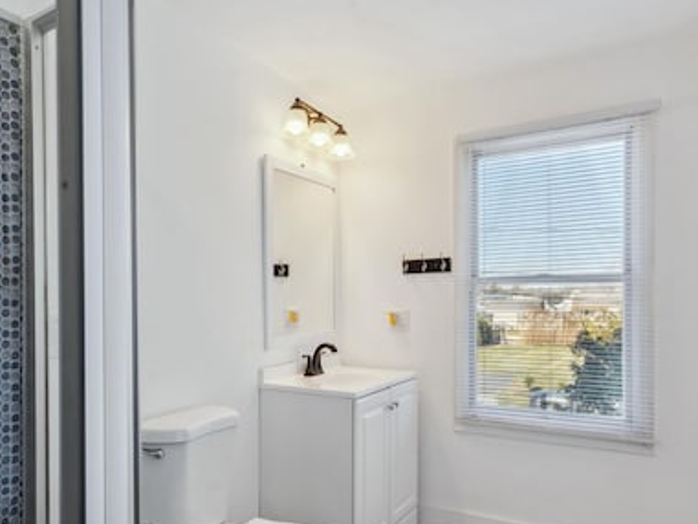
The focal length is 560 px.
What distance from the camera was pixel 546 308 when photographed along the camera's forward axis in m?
2.81

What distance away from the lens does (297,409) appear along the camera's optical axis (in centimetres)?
240

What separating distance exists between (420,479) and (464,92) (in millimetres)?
2007

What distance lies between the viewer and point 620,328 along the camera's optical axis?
105 inches

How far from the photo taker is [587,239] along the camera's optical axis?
2.75m

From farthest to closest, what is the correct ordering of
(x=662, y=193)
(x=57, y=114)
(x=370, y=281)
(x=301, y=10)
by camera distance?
(x=370, y=281)
(x=662, y=193)
(x=301, y=10)
(x=57, y=114)

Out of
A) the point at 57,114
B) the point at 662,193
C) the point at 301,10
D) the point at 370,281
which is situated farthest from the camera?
the point at 370,281

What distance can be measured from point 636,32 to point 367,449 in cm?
209

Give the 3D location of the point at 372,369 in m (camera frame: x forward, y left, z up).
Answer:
(3.08, -0.12, -0.59)

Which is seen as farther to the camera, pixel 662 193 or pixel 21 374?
pixel 662 193

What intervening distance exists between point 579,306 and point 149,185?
6.54 feet

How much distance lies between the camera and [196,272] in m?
2.17

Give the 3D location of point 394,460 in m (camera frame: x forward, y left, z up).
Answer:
(2.61, -0.21, -0.94)

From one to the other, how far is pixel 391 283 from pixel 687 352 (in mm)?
1350

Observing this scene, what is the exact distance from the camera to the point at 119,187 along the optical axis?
2.40ft

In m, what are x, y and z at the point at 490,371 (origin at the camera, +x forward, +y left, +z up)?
(2.89, -0.69, -0.56)

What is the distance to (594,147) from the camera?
110 inches

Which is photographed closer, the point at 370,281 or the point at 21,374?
the point at 21,374

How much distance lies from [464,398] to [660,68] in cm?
170

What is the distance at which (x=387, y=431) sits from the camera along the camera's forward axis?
2.55 meters

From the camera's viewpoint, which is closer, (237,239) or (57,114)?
(57,114)

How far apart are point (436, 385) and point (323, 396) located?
842 millimetres

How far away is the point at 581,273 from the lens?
2.74 m
